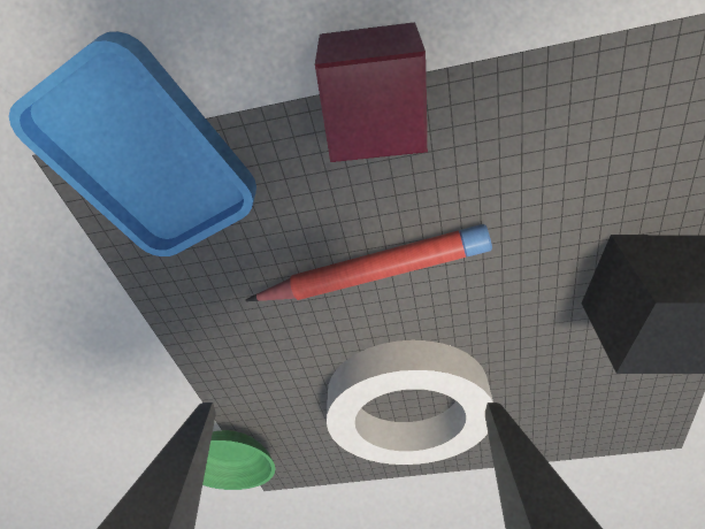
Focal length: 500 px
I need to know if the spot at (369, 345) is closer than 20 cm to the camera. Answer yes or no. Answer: No.
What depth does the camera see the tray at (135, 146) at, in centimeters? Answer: 23.1 cm.
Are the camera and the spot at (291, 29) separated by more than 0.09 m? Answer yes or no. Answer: Yes.
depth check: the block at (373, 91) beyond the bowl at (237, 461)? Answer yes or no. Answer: No.
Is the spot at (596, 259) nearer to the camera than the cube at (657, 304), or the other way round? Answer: The cube at (657, 304).
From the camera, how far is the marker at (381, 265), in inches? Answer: 10.4 in.
